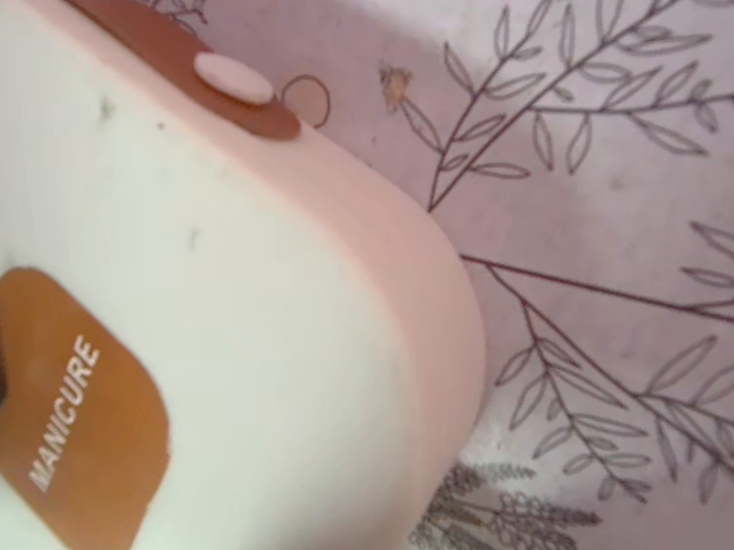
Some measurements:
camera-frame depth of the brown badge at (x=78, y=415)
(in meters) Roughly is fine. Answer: 0.10
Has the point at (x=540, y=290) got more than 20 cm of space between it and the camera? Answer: no
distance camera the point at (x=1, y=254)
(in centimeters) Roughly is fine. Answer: 10
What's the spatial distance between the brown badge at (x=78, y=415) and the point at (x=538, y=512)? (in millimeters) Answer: 71
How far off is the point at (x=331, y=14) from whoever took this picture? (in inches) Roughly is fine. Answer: 4
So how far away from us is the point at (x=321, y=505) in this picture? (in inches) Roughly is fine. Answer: 3
